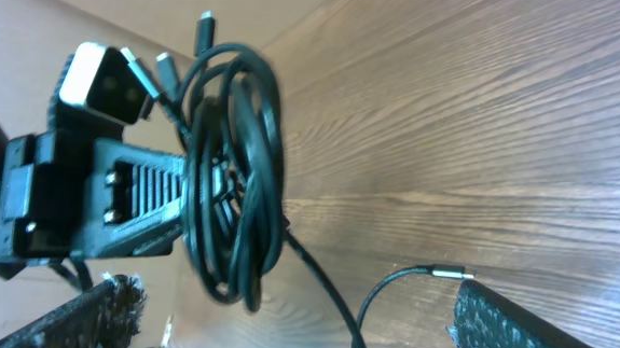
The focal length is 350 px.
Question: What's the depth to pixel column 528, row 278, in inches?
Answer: 11.6

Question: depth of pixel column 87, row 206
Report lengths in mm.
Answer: 185

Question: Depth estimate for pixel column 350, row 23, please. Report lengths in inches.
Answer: 22.7

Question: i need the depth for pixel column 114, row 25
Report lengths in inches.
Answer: 35.4

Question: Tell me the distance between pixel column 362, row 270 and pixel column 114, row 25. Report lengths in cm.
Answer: 90.3

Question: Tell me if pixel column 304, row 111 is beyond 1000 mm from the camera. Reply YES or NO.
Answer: NO

